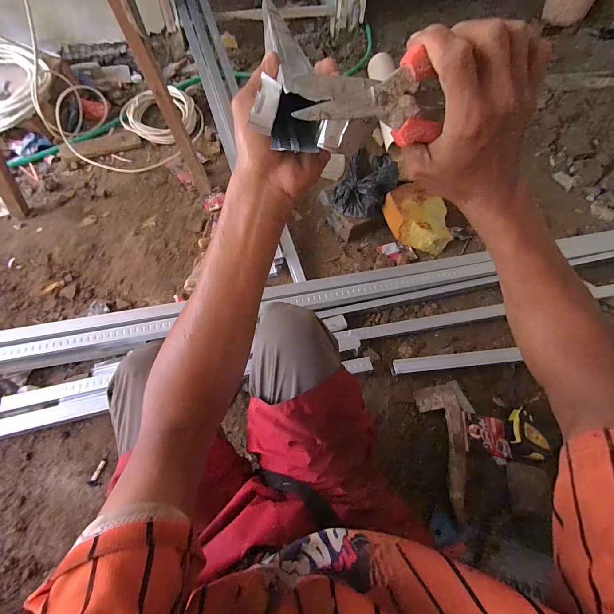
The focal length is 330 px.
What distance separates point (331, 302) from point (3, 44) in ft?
5.336

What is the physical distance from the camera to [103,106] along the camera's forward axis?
1.389 m

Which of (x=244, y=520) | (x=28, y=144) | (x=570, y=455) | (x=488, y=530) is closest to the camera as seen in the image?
(x=570, y=455)

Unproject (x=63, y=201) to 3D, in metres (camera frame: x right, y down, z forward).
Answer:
(-0.882, -0.381, 1.178)

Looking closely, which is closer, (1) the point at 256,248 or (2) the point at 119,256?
(1) the point at 256,248

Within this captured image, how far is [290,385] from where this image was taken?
1.470ft

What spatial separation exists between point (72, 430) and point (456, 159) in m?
0.943

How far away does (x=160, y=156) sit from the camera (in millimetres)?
1330

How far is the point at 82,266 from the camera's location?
1023mm

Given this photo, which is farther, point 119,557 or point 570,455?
point 570,455

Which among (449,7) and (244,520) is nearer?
(244,520)

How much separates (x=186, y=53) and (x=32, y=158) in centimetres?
87.3

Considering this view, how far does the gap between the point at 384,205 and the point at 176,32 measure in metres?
1.364

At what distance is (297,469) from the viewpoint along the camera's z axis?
442mm

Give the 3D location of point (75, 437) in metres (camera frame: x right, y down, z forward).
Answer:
(-0.549, 0.309, 0.772)

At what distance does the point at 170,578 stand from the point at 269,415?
0.824 feet

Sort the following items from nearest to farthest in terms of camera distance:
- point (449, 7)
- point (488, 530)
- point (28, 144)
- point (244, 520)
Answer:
point (244, 520), point (488, 530), point (28, 144), point (449, 7)

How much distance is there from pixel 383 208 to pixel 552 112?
0.942 meters

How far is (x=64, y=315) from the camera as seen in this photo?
0.918 m

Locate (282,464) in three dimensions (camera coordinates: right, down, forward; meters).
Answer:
(-0.034, 0.221, 0.457)

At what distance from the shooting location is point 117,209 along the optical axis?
1164mm

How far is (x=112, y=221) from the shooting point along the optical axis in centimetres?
113.3

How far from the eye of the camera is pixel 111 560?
190mm
